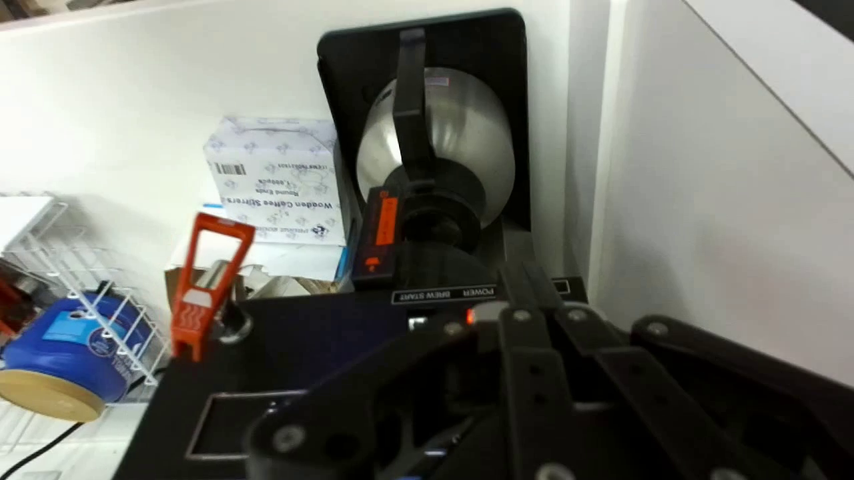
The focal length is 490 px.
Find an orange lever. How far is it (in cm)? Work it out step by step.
Location: (197, 305)
Edges: (191, 348), (227, 219)
Span in the image = √((227 − 191)² + (348 − 219)²) = 134 px
True span ≈ 6.0 cm
Distance from the camera = focal length × true span / span in the image = 490 × 6.0 / 134 = 21.9 cm
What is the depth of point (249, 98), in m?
0.560
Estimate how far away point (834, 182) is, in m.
0.155
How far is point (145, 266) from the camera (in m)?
0.764
